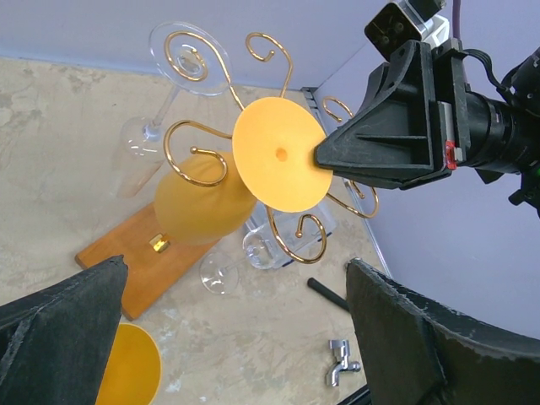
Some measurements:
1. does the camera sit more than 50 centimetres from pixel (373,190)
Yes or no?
yes
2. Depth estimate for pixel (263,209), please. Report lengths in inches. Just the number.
28.4
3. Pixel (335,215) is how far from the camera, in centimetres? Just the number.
86.3
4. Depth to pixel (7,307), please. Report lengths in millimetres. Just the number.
89
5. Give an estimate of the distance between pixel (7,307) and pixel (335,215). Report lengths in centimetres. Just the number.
80.4
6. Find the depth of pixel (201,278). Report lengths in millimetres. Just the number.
596
